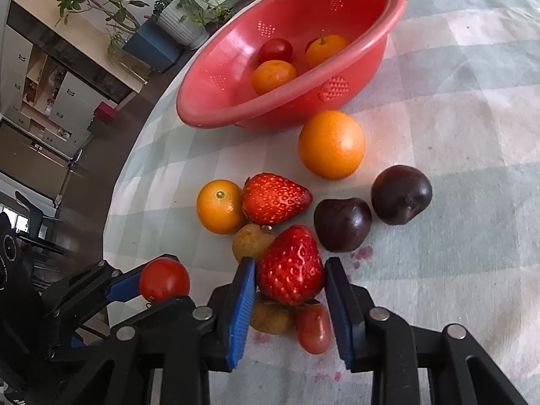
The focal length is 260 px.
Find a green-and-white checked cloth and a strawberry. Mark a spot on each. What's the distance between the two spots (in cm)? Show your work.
Green-and-white checked cloth: pixel (498, 89), depth ≈ 11.5 cm
Strawberry: pixel (289, 275), depth ≈ 10.7 cm
Offset in the image plane ≈ 16.5 cm
Depth offset = 11.5 - 10.7 = 0.8 cm
Total distance = sqrt(offset in the image plane^2 + depth offset^2) = sqrt(16.5^2 + 0.8^2) = 16.5 cm
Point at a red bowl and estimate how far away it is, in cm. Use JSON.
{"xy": [360, 6], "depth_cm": 17.4}
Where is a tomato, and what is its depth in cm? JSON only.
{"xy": [165, 278], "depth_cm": 13.2}
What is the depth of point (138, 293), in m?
0.150
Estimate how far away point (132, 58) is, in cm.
219.4
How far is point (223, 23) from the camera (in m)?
1.699
